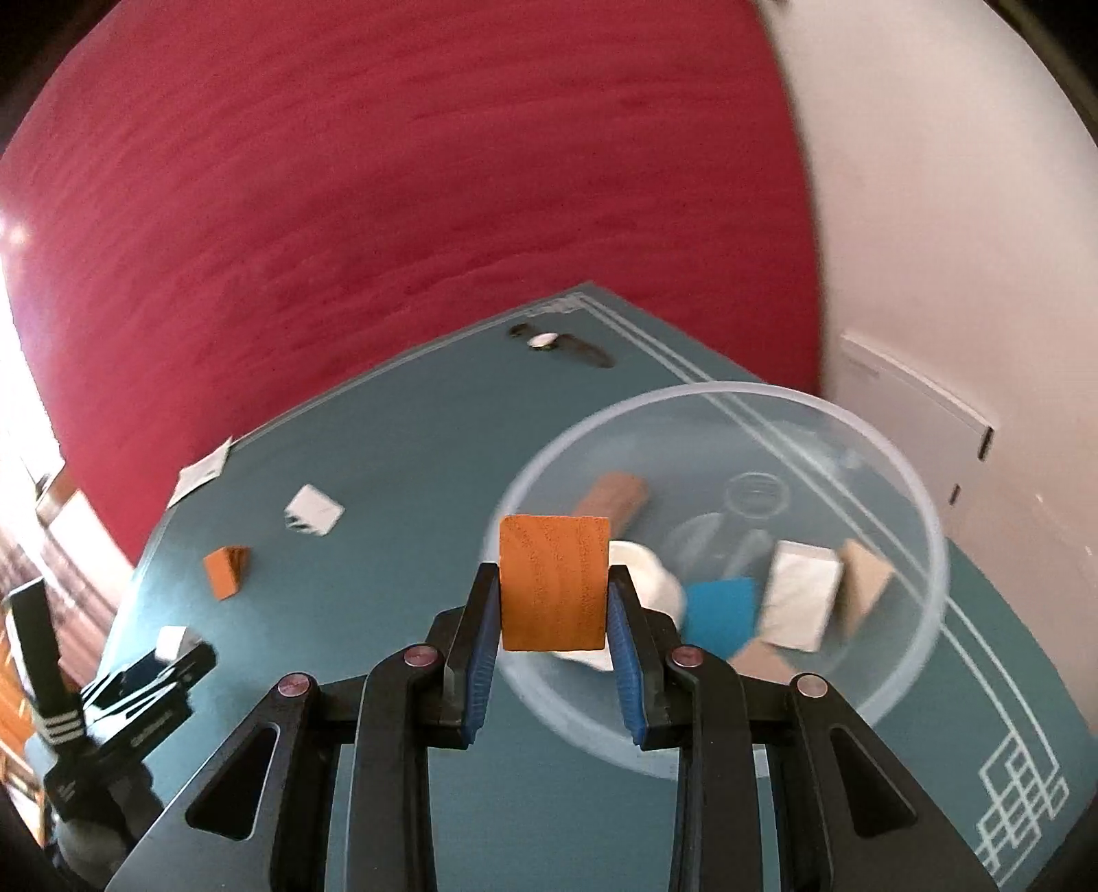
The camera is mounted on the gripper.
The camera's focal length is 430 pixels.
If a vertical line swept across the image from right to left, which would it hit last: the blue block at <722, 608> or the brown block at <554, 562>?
the brown block

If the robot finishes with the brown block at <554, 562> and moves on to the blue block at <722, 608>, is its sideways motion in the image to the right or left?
right

